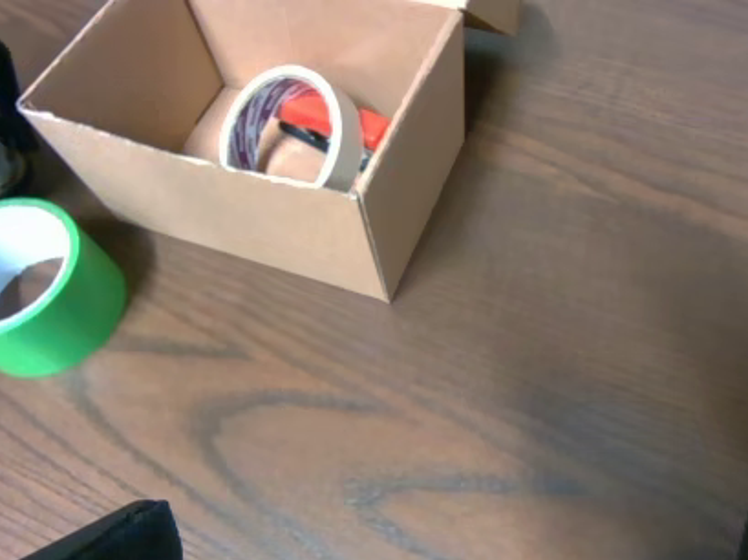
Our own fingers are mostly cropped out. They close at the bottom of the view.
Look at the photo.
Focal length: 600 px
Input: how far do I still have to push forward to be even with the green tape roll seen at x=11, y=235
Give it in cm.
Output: 26.2
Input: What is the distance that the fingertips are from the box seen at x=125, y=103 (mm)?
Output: 367
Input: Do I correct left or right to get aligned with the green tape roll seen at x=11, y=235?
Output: left
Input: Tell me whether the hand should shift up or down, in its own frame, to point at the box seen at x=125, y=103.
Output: up
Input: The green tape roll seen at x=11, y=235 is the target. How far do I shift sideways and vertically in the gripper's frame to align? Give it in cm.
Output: left: 26.2 and down: 2.3
